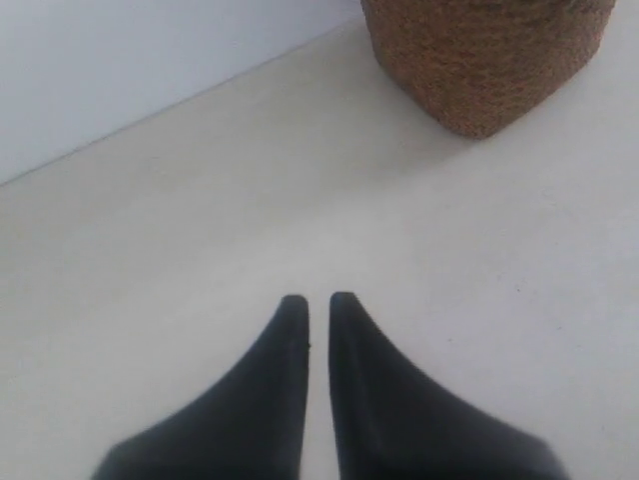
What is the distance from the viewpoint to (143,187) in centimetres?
53.9

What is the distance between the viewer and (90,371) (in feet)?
1.484

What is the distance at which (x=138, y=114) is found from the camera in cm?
57.1

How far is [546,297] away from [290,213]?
237mm

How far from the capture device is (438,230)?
17.30 inches

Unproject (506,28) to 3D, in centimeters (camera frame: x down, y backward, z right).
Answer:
(-13.0, -34.1, 13.0)

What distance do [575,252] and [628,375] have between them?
0.098 m

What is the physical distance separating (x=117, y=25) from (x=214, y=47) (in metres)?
0.098

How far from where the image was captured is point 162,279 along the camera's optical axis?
480 mm

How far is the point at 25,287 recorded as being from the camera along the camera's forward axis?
512 mm

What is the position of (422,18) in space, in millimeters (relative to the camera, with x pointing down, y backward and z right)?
(-143, -356, 76)

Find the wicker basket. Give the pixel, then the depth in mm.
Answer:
[479, 60], 374 mm

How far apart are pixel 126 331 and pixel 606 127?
18.81 inches

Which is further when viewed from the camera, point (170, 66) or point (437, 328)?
point (170, 66)

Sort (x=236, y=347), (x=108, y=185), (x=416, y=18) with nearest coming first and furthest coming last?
(x=416, y=18), (x=236, y=347), (x=108, y=185)

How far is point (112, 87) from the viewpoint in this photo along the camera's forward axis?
1.734 feet

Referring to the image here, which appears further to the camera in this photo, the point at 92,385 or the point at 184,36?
the point at 184,36

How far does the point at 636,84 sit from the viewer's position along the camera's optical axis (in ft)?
1.511
